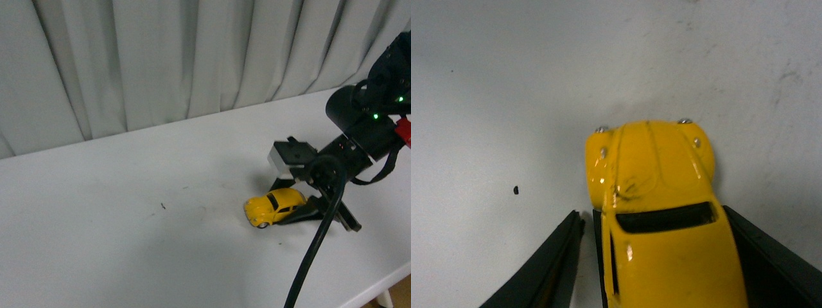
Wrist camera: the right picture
**fingers to the car @ (658, 212) how far
Answer in cm. A rough figure will do.**
2 cm

